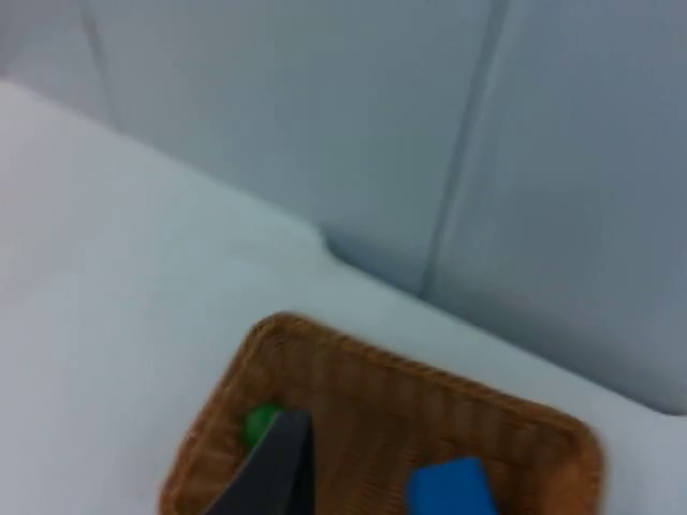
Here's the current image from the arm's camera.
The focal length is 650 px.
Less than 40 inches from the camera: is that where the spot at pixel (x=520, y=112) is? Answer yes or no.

yes

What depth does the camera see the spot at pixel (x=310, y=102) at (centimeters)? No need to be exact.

57 centimeters.

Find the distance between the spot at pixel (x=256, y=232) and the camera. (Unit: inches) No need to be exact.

The camera is 27 inches from the spot at pixel (x=256, y=232).

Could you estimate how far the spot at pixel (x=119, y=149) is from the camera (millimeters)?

The camera is 760 millimeters from the spot at pixel (x=119, y=149).

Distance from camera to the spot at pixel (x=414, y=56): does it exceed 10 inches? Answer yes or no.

yes

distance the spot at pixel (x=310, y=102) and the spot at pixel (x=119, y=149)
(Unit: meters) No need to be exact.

About 0.30 meters apart.

